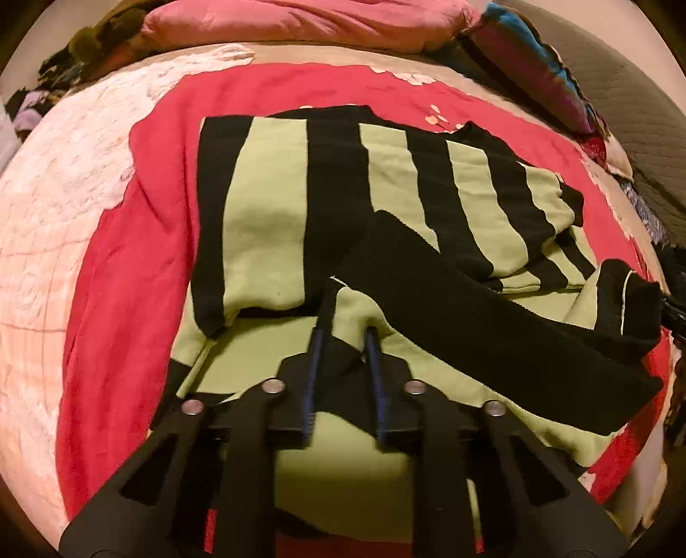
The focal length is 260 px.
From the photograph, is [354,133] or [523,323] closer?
[523,323]

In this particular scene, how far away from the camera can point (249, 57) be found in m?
0.355

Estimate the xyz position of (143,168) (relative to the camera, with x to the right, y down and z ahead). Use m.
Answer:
(-0.155, -0.081, 0.150)

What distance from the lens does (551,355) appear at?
10.6 centimetres

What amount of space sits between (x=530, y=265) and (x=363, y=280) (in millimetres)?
153

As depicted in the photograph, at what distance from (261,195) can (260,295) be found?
5.2 centimetres

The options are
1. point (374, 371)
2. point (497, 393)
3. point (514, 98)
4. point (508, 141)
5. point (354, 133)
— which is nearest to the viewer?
point (374, 371)

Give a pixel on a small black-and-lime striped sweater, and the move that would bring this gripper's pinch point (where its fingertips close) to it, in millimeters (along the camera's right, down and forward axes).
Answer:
(325,201), offset (-9, -74, 10)

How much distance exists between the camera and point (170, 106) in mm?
191

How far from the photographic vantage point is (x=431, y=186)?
0.617 feet

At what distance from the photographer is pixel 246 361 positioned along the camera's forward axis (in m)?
0.116

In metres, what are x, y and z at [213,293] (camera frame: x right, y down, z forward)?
(-0.060, 0.009, 0.112)

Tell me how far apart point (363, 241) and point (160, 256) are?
0.405ft

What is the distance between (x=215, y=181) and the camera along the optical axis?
13.1 centimetres

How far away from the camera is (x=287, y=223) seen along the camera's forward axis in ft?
0.426

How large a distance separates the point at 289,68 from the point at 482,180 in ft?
0.958

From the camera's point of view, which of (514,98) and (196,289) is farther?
(514,98)

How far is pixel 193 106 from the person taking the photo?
7.84 inches

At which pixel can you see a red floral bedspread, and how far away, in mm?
[129,266], 129 mm
